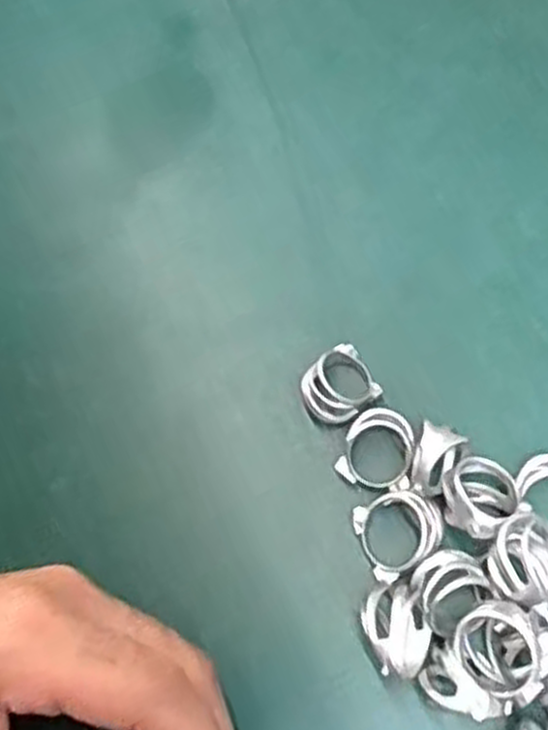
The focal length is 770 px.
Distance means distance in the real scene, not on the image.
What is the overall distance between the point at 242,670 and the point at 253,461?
0.192 feet

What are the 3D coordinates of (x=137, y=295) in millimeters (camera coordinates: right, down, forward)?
(-50, -28, 296)

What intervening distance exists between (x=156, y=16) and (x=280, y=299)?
0.525ft

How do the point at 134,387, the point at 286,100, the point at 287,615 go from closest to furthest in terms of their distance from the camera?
the point at 287,615 < the point at 134,387 < the point at 286,100

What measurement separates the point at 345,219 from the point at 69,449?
0.13 meters

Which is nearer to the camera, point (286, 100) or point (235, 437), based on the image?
point (235, 437)

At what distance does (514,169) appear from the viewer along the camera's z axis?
0.30 meters

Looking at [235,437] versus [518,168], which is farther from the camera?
[518,168]

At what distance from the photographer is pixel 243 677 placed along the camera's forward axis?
0.804 ft

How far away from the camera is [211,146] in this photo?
31.7cm

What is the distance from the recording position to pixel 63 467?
0.897ft

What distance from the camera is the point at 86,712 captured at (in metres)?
0.20

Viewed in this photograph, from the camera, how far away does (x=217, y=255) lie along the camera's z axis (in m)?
0.30

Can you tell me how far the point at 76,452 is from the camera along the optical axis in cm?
27.5

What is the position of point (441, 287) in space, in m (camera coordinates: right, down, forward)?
(0.063, -0.030, 0.284)

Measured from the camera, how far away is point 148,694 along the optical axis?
0.640 ft

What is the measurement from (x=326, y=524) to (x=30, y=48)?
24.8 centimetres

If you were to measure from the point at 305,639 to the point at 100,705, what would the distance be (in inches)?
2.75

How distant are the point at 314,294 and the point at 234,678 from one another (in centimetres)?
12.4

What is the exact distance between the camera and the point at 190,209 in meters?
0.31

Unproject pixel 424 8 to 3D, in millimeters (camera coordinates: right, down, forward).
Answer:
(71, -170, 338)

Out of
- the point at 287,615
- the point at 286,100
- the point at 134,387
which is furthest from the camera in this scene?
the point at 286,100
